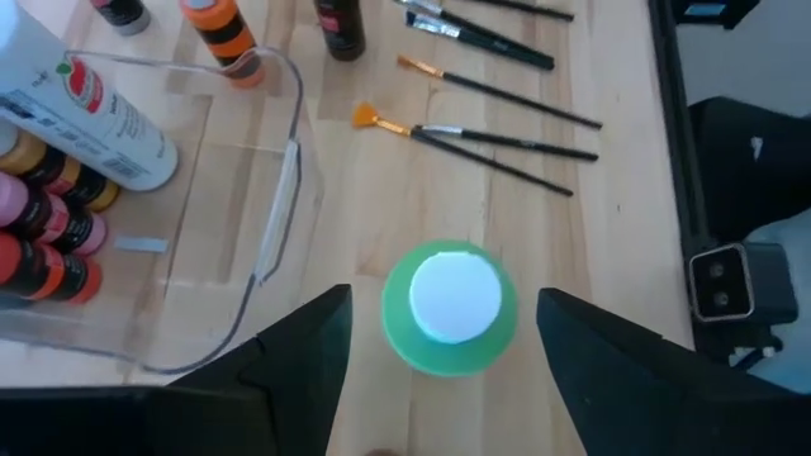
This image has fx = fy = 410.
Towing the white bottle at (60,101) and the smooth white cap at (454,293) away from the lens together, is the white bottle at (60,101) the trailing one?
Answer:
no
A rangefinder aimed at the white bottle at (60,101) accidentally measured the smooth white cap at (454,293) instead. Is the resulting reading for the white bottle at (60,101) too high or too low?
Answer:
too low
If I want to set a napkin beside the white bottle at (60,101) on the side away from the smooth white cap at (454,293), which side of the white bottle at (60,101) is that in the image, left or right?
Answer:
left
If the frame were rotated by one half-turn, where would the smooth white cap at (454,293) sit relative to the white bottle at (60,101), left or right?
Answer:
left
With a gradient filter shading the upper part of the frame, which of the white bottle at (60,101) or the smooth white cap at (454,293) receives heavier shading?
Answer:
the white bottle
